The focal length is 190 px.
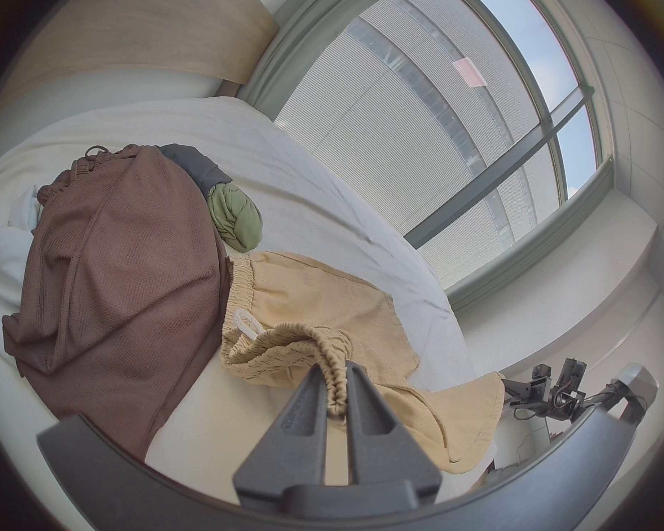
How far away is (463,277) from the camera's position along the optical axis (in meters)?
1.607

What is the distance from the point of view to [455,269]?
1576mm

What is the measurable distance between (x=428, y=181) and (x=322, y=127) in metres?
0.834

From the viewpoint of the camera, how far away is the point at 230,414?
15.3 centimetres

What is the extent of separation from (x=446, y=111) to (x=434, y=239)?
37.55 inches

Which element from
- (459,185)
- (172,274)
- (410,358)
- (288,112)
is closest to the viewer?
(172,274)

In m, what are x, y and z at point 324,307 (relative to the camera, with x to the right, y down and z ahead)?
(-0.013, 0.073, 0.322)

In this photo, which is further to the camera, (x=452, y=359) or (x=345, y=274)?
(x=452, y=359)

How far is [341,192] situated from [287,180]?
0.392 meters

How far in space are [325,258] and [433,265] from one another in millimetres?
1466

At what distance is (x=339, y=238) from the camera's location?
1.836ft

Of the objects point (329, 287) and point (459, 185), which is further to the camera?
point (459, 185)

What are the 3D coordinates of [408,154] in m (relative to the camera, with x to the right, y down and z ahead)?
(0.512, -0.749, 1.088)

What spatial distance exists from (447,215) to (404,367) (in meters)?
1.314

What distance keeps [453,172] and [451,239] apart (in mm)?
542

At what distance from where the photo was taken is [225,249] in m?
0.255

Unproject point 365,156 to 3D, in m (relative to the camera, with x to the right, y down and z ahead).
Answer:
(0.222, -0.717, 1.110)

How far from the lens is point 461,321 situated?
169.5cm

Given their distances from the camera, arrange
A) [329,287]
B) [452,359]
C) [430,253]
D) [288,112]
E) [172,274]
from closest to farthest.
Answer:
[172,274], [329,287], [452,359], [288,112], [430,253]

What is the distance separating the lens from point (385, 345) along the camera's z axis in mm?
397

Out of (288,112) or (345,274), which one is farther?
(288,112)

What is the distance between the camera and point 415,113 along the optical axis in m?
0.913

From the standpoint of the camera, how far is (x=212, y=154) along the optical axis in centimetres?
36.2
